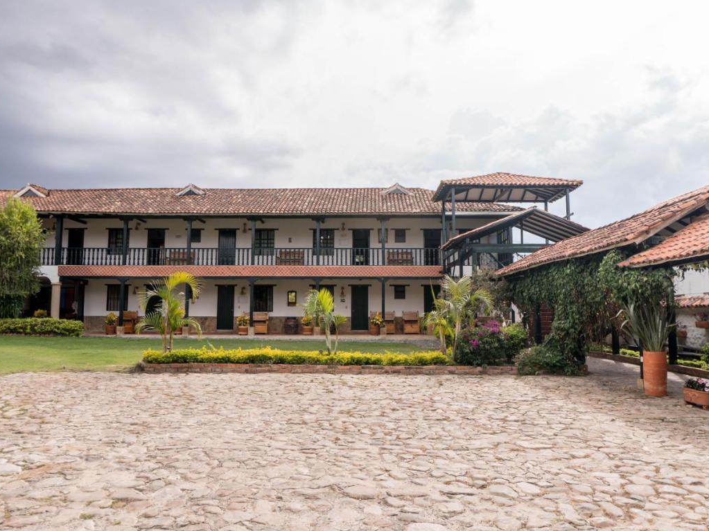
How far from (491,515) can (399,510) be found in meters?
0.67

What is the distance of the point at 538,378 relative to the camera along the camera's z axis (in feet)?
33.3

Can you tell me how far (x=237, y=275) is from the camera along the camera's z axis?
2079 centimetres

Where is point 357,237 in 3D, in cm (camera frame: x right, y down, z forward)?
(13, -142, 2344)

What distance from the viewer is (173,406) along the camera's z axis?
718cm

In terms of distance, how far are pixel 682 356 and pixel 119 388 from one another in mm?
14575

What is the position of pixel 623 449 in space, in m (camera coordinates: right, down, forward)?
(2.89, 1.98, 5.00)

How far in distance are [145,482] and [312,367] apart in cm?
698

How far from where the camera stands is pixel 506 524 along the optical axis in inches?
129

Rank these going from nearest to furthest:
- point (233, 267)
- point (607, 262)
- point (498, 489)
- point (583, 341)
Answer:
point (498, 489) < point (607, 262) < point (583, 341) < point (233, 267)

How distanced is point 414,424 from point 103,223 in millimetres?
21970

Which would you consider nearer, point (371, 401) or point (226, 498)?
point (226, 498)

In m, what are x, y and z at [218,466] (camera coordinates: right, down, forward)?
(-1.29, 1.92, 4.45)

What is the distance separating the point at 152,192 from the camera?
25.3 metres

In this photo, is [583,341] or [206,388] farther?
[583,341]

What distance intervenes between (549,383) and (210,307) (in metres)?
17.4

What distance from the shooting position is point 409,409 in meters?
7.04

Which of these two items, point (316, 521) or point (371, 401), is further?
point (371, 401)

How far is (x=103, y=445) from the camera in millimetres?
5121

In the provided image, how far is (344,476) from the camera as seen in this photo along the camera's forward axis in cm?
421

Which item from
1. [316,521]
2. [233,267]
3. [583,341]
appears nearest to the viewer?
[316,521]

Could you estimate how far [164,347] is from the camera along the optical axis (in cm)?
1130

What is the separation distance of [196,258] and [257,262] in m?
2.87
